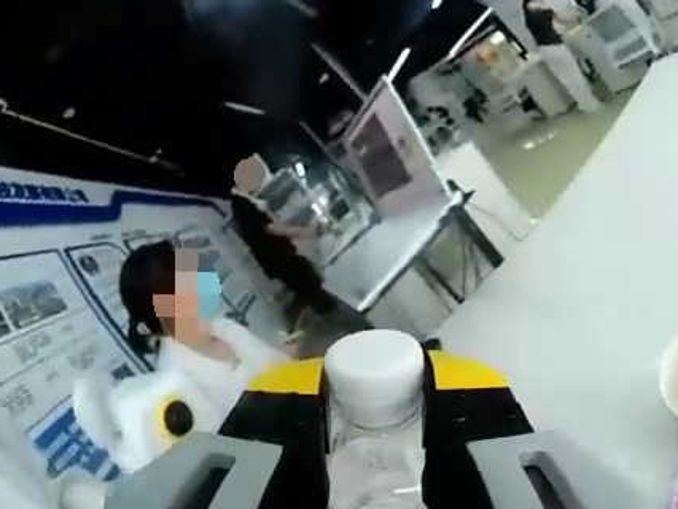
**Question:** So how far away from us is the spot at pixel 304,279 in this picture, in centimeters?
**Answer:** 230.1cm

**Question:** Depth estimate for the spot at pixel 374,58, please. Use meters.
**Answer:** 4.218m

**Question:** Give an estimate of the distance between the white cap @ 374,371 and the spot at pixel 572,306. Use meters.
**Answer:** 0.368m

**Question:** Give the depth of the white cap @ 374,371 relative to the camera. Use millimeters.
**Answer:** 100mm

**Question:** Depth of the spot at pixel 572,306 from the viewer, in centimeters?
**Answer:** 34.2cm

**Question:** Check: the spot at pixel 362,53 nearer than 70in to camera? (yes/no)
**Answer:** no

